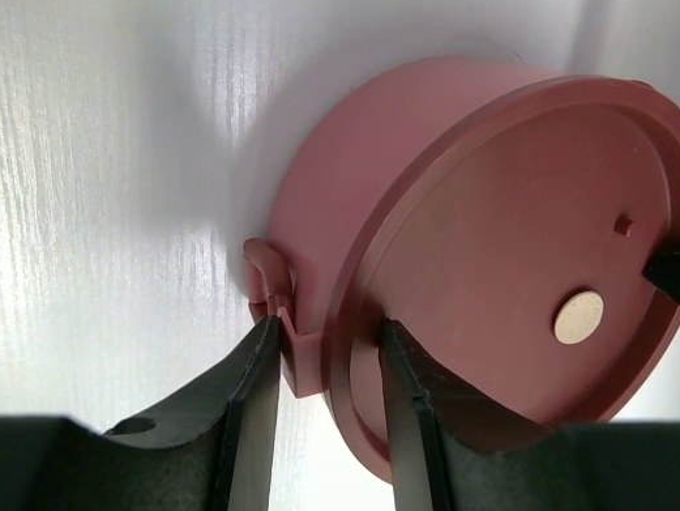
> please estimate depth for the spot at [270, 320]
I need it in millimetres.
The camera is 139 millimetres from the spot at [270, 320].
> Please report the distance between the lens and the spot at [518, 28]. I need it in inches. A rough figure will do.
The spot at [518, 28] sits about 8 inches away.
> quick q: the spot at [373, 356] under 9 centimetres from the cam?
nope
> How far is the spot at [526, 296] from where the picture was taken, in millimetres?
It's roughly 161 millimetres from the lens.
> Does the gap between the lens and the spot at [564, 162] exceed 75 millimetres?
yep
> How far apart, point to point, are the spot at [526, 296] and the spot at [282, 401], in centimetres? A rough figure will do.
About 9 centimetres.
